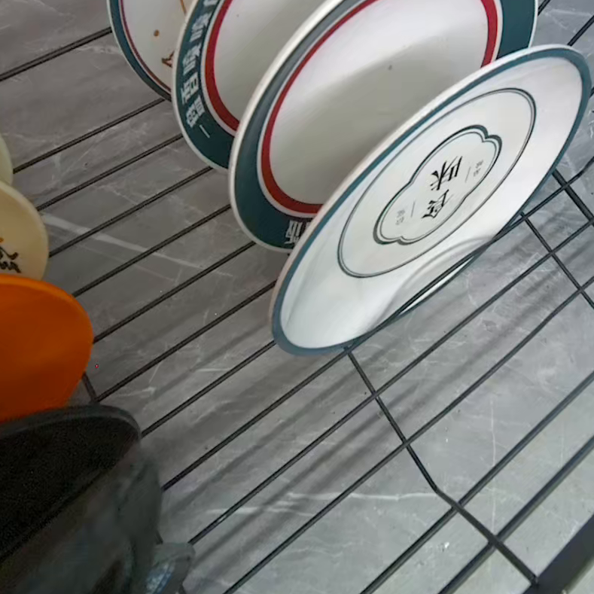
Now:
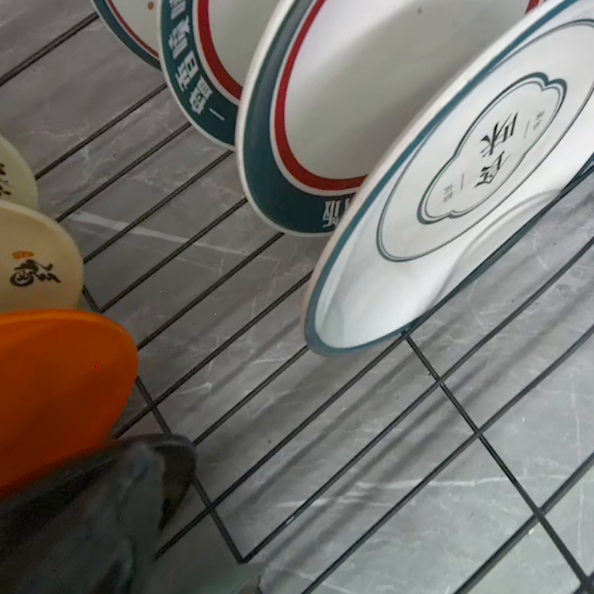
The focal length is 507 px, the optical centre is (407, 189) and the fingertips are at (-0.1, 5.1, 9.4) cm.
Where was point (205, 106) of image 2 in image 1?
[197, 122]
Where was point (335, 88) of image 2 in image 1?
[313, 122]
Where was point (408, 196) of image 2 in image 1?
[368, 213]
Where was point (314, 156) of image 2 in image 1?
[287, 178]
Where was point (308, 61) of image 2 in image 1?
[298, 93]
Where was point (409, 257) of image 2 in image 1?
[363, 274]
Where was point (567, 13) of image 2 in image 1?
[503, 76]
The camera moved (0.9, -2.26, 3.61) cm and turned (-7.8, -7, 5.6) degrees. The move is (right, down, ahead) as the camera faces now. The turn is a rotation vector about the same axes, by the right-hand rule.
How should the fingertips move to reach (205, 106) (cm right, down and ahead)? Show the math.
Same point in image 1: (197, 122)
Lens distortion: small
Corrected for the turn = (197, 122) rotated by (7.8, 7, -5.6) degrees = (254, 72)
Shift in x = 254 - 205 = 49 px
Pixels from centre = 254 - 407 = -153 px
Depth = (focal length * move right - pixels from centre * move ahead) / shift = (507 * 0.9 - (-153) * 3.61) / 49 = (456.3 - (-552.33)) / 49 = 1008.63 / 49 = 20.6 cm
Right of the camera: about -8.2 cm
Down from the camera: about -3.2 cm
Offset = (right, down, depth) - fingertips = (-8.2, -3.2, 20.6) - (-0.1, 5.1, 9.4) = (-8.1, -8.3, 11.2) cm
Between the fingers? no
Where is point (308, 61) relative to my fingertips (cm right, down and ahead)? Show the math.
Same point in image 1: (298, 93)
Lens distortion: small
Corrected for the turn = (298, 93) rotated by (7.8, 7, -5.6) degrees = (347, 30)
Shift in x = 347 - 308 = 39 px
Pixels from centre = 347 - 407 = -60 px
Depth = (focal length * move right - pixels from centre * move ahead) / shift = (507 * 0.9 - (-60) * 3.61) / 39 = (456.3 - (-216.6)) / 39 = 672.9 / 39 = 17.3 cm
Right of the camera: about -3.4 cm
Down from the camera: about -4.1 cm
Offset = (right, down, depth) - fingertips = (-3.4, -4.1, 17.3) - (-0.1, 5.1, 9.4) = (-3.3, -9.2, 7.9) cm
Between the fingers? no
